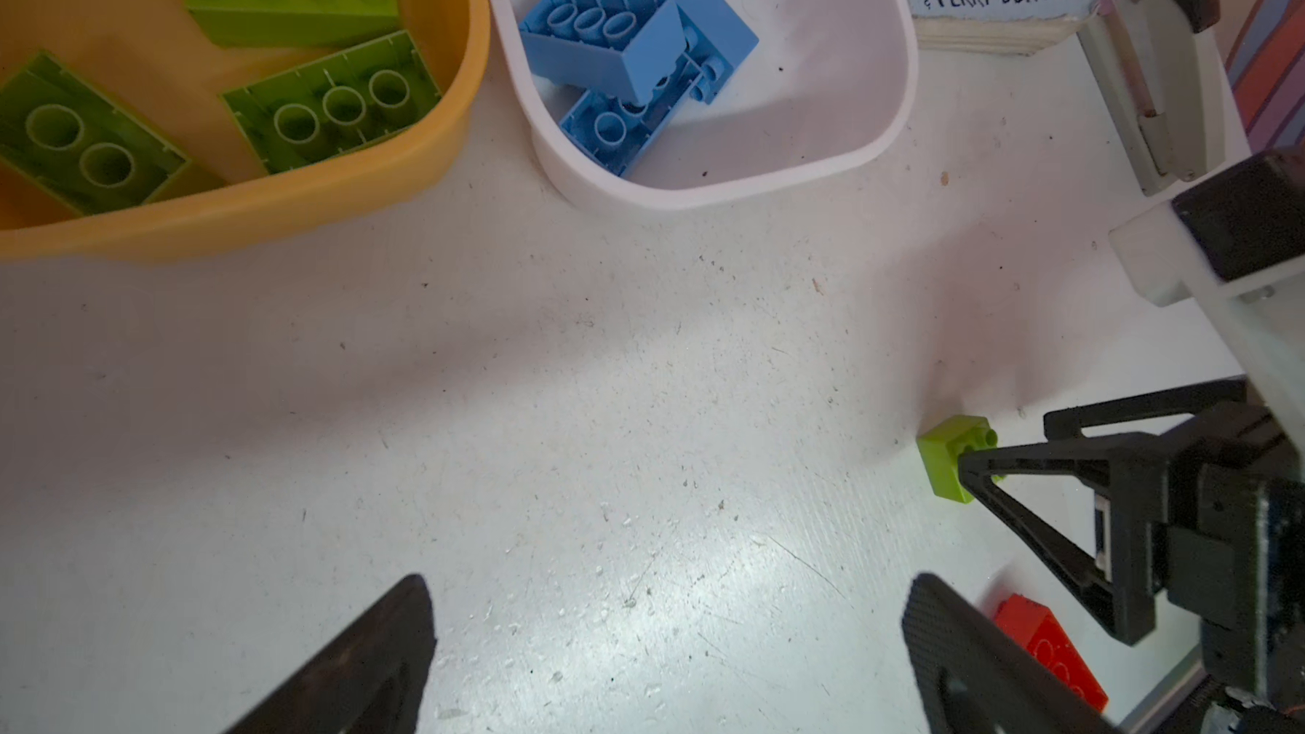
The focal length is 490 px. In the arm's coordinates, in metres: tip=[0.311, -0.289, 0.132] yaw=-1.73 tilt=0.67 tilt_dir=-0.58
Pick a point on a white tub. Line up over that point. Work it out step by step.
White tub: at (837, 49)
Spot straight below the gripper: (577, 497)
Offset right in the image ≈ 0.108 m
Offset up in the image ≈ 0.187 m
Image right, in the arm's axes = (cos(yaw), sin(yaw)) = (cos(-1.73), sin(-1.73)) = (-0.159, -0.987)
Image up, in the arm's axes = (-sin(yaw), cos(yaw)) = (0.987, -0.159)
Move = offset right · image right + offset up · image up = 0.108 · (-0.159, -0.987) + 0.187 · (0.987, -0.159) = (0.167, -0.136) m
New position = tip + move = (0.311, -0.289) + (0.167, -0.136) = (0.478, -0.425) m
Distance to move = √(0.167² + (-0.136)²) = 0.215 m
Already lined up (within 0.02 m)? 0.215 ≥ 0.02, so no
